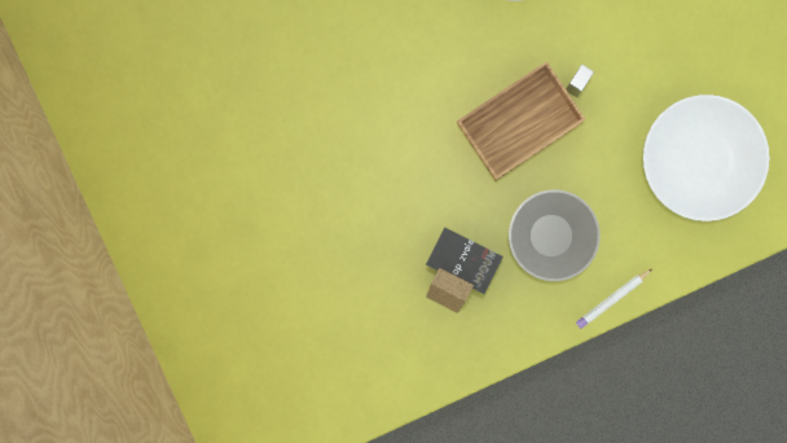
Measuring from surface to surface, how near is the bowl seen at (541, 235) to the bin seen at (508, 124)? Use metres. 0.04
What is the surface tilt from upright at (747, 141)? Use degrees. 45
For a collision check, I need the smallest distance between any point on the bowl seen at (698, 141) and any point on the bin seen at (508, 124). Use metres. 0.07
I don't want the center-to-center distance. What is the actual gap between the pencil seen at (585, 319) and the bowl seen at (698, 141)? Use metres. 0.07
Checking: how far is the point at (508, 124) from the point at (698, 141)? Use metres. 0.22
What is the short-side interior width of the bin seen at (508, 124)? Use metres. 0.07
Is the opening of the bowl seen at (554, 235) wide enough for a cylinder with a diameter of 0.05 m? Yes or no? yes
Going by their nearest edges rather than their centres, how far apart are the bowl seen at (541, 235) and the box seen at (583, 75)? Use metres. 0.11
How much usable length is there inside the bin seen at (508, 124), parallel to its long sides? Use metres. 0.12
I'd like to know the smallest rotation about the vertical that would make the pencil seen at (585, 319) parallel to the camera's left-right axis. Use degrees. 37
